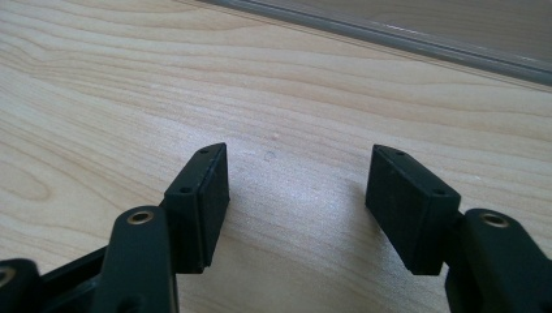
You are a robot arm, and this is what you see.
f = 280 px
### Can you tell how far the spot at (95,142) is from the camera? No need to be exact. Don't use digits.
Twelve centimetres.

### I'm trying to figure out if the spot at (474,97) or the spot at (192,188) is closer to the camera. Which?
The spot at (192,188).

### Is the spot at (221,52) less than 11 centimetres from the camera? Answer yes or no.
No.

